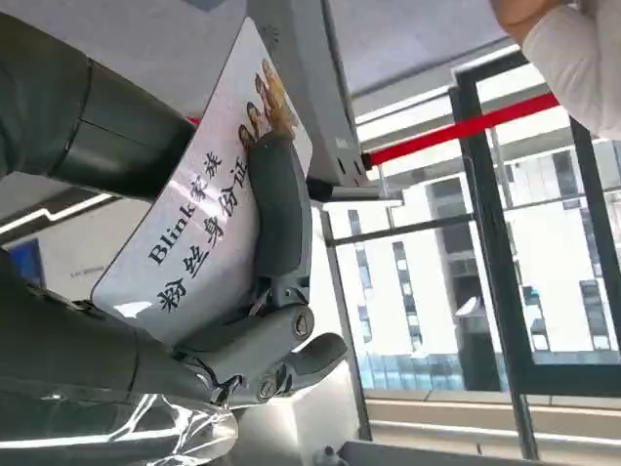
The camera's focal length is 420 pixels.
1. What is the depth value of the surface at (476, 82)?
3.05 m from the camera.
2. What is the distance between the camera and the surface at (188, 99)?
Its depth is about 2.59 m.
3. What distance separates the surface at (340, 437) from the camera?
3.05 m from the camera.
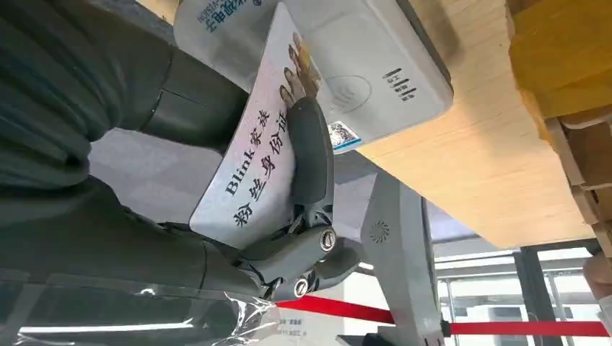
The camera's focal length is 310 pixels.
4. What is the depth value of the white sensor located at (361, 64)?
0.14 m from the camera.
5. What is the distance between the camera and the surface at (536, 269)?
Its depth is about 2.64 m.
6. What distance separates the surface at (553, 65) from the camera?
0.12 m from the camera.
